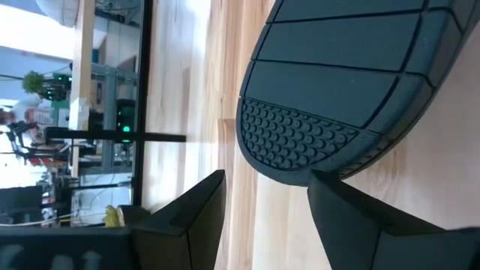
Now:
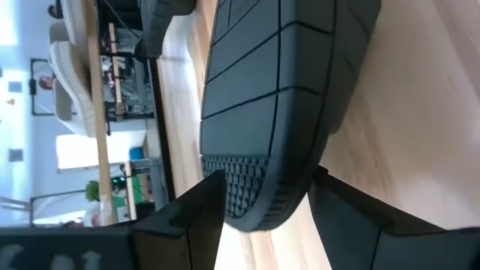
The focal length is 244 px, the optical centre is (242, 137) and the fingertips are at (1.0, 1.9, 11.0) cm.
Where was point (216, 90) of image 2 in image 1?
[286, 36]
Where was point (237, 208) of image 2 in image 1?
[287, 161]
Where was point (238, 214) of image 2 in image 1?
[286, 167]
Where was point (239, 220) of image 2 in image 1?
[284, 172]
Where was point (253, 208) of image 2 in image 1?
[313, 166]
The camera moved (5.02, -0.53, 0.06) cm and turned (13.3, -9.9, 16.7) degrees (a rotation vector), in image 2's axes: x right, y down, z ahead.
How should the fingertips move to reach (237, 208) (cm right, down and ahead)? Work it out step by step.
In image 1: (287, 161)
Lens distortion: small
Without the rotation = (287, 161) rotated by (-13.3, 9.9, -16.7) degrees = (350, 200)
Parallax in x = 350 - 237 = 113 px
Pixels from centre = 350 - 242 = 108 px
Depth = (focal length * move right - pixels from centre * move ahead) / parallax = (244 * 5.02 - 108 * 0.06) / 113 = (1224.88 - 6.48) / 113 = 1218.4 / 113 = 10.8 cm
Right of the camera = (x - centre x) * depth / focal length = (237 - 242) * 10.8 / 244 = -0.2 cm
Down from the camera = (y - centre y) * depth / focal length = (208 - 137) * 10.8 / 244 = 3.1 cm
From the fingertips = (right, down, depth) - fingertips = (-0.2, 3.1, 10.8) - (1.0, 1.9, 11.0) = (-1.2, 1.2, -0.2) cm
If I closed now, would that point be between the fingertips? maybe
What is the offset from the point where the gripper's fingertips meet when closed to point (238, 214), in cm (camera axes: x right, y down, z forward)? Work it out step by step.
In image 1: (286, 167)
Lens distortion: small
Without the rotation = (286, 167) rotated by (-13.3, 9.9, -16.7) degrees = (351, 207)
Parallax in x = 351 - 238 = 113 px
Pixels from centre = 351 - 242 = 109 px
Depth = (focal length * move right - pixels from centre * move ahead) / parallax = (244 * 5.02 - 109 * 0.06) / 113 = (1224.88 - 6.54) / 113 = 1218.34 / 113 = 10.8 cm
Right of the camera = (x - centre x) * depth / focal length = (238 - 242) * 10.8 / 244 = -0.2 cm
Down from the camera = (y - centre y) * depth / focal length = (214 - 137) * 10.8 / 244 = 3.4 cm
From the fingertips = (right, down, depth) - fingertips = (-0.2, 3.4, 10.8) - (1.0, 1.9, 11.0) = (-1.2, 1.5, -0.2) cm
If I closed now, would that point be between the fingertips? maybe
